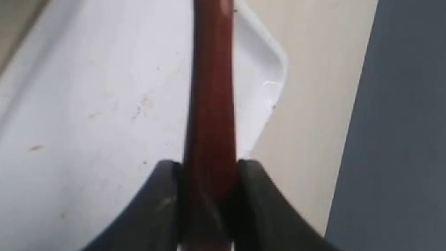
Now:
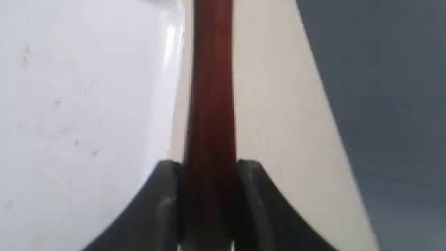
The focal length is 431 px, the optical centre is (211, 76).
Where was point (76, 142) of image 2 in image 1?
hidden
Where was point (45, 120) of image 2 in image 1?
[129, 172]
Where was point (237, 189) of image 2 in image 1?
on the gripper
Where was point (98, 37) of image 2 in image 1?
hidden
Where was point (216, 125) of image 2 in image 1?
moved
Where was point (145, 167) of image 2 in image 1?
hidden
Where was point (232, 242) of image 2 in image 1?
on the gripper
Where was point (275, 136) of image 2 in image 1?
hidden
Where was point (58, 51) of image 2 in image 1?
[169, 100]
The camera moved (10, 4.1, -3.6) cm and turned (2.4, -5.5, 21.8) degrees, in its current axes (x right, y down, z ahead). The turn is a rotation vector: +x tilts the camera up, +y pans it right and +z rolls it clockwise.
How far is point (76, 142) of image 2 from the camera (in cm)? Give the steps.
Match in image 1: hidden, so can't triangulate
Estimated depth ≈ 27.3 cm
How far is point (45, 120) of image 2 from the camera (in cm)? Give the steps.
Match in image 1: (129, 172)
Lens distortion: small
Corrected for the turn = (129, 172) rotated by (-2.4, 5.5, -21.8) degrees = (214, 206)
Shift in x = 214 - 45 = 169 px
Pixels from centre = 214 - 211 = 3 px
Depth = (focal length · move right - pixels from centre · move ahead) / shift = (431 · 10 - 3 · (-3.6)) / 169 = (4310 - (-10.8)) / 169 = 4320.8 / 169 = 25.6 cm
